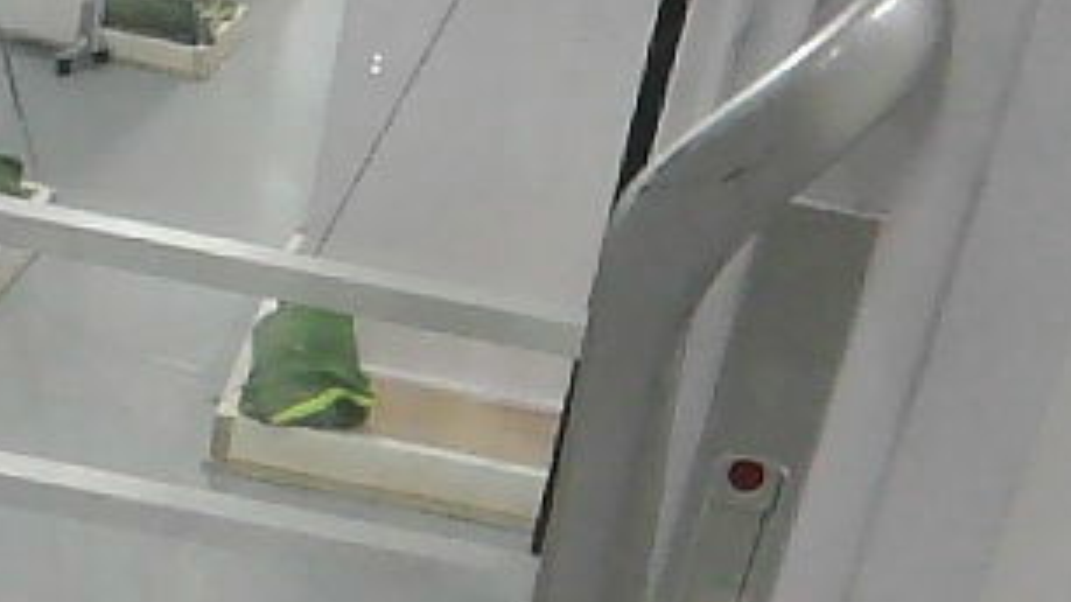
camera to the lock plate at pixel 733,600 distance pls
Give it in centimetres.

42.6 centimetres

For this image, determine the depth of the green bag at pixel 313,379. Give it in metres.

0.431 metres

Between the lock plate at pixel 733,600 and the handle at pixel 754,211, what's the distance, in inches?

4.6 inches

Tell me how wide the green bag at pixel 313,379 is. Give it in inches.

1.1 inches

